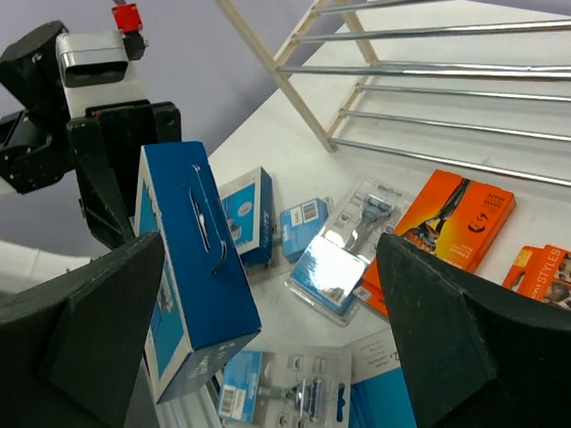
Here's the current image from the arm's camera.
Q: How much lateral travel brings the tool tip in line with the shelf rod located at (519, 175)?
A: Right: 29.5 centimeters.
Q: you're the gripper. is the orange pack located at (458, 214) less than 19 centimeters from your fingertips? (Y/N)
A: N.
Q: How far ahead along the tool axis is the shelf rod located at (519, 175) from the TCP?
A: 22.6 centimeters.
